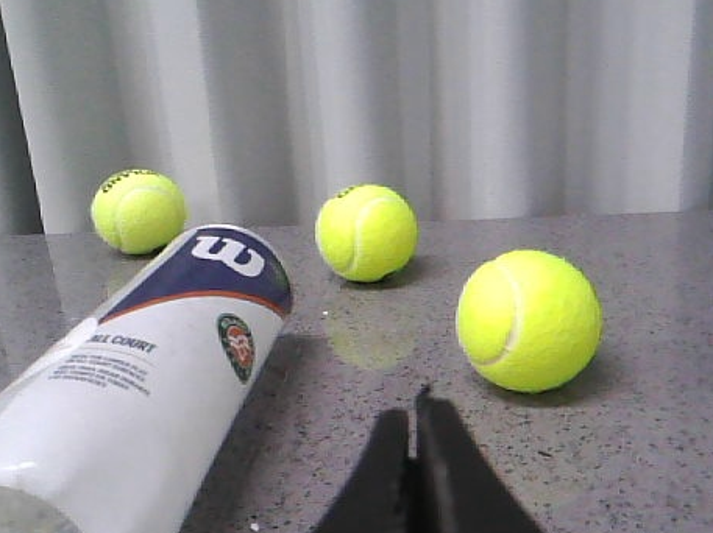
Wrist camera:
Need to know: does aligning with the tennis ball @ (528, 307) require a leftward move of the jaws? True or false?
false
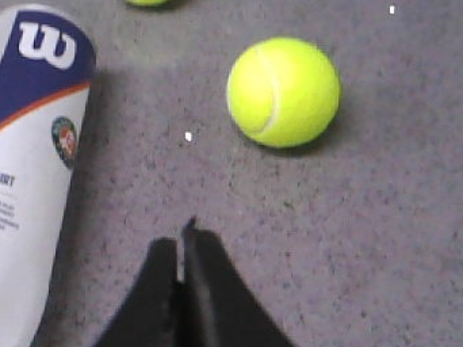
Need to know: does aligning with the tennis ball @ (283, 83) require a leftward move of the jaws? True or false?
false
